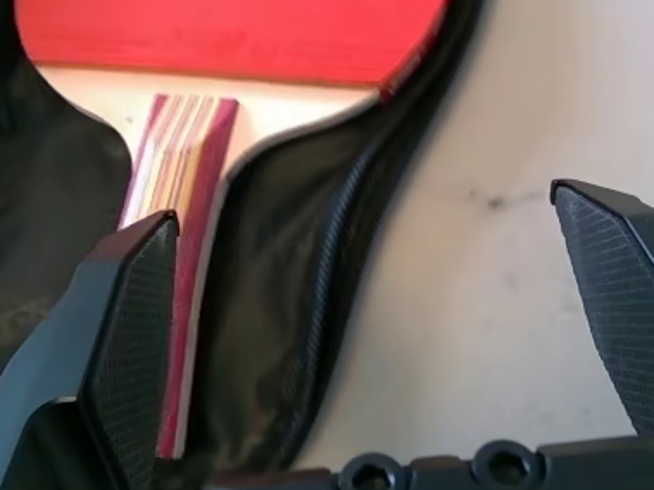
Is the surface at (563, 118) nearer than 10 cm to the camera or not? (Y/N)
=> N
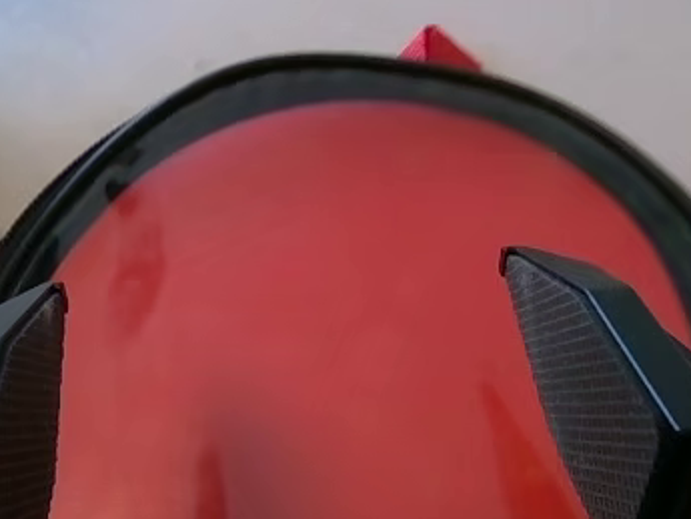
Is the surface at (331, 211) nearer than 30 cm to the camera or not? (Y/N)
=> Y
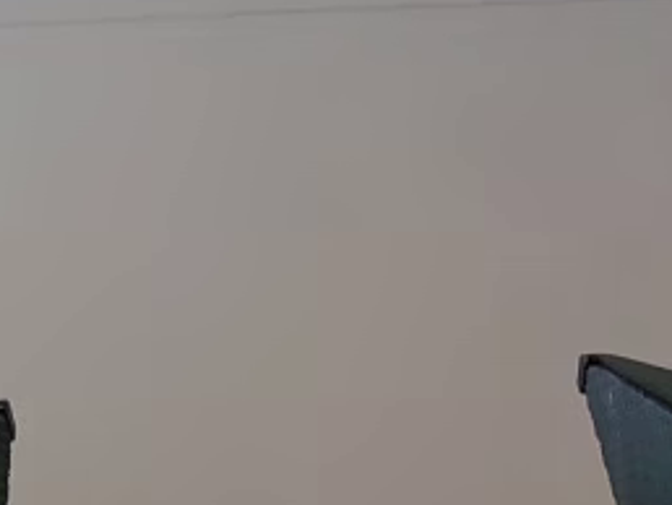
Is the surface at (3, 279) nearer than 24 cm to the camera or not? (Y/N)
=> N
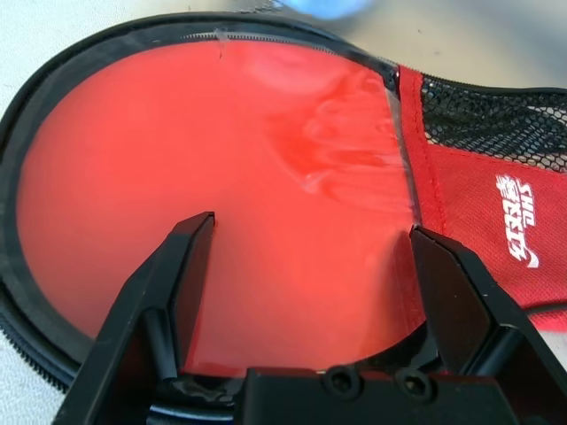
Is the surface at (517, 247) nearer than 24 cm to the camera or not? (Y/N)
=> Y
